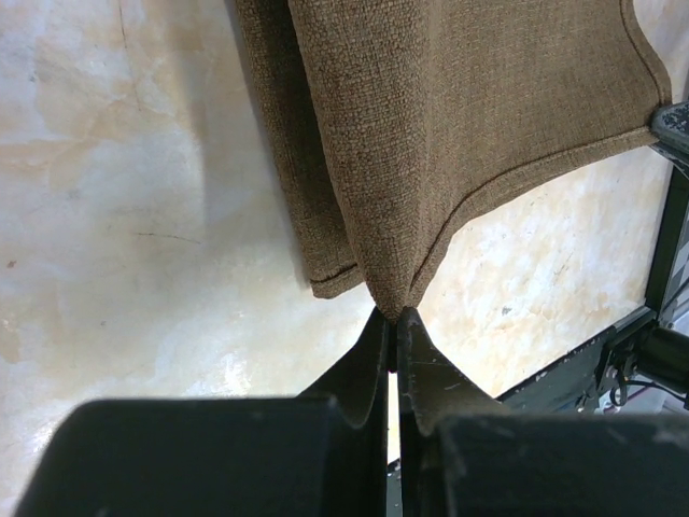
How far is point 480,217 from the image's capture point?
0.792 ft

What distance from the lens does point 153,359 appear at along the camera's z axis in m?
0.158

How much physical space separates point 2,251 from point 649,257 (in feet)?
1.693

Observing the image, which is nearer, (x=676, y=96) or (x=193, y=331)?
(x=193, y=331)

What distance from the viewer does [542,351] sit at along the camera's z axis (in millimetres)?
359

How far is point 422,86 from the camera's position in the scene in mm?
122

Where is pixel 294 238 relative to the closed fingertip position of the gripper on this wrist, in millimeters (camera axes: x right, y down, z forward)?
(-35, -27, 26)

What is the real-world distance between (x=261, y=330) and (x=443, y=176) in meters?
0.094

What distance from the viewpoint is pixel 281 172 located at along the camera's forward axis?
15.8cm

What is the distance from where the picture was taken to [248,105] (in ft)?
0.479

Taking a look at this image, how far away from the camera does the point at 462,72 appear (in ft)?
0.605

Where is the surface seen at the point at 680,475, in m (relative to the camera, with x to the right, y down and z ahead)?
(0.022, 0.014, 0.027)

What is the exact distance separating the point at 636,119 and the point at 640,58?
0.038 m

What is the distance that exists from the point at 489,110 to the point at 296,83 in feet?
0.321

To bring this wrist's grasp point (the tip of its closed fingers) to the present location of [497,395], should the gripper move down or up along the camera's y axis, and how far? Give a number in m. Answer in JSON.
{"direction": "down", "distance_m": 0.083}

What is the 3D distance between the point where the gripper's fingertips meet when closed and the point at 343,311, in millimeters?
58

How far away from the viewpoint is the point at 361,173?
127 mm

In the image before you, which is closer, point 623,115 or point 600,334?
point 623,115

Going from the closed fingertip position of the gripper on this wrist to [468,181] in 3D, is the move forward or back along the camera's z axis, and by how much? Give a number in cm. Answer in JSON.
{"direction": "forward", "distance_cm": 5.8}

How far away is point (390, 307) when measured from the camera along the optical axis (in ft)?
0.456

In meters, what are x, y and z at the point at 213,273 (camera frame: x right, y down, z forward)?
(-0.043, 0.005, 0.160)

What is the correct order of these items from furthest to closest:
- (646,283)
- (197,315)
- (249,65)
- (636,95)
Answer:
(646,283), (636,95), (197,315), (249,65)

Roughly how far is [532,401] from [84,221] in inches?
14.20

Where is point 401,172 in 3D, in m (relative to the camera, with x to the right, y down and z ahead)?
(0.016, -0.023, 0.126)

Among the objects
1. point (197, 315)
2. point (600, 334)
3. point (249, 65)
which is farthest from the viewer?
point (600, 334)

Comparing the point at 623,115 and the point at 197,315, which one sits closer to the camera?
the point at 197,315

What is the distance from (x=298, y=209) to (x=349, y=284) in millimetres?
38
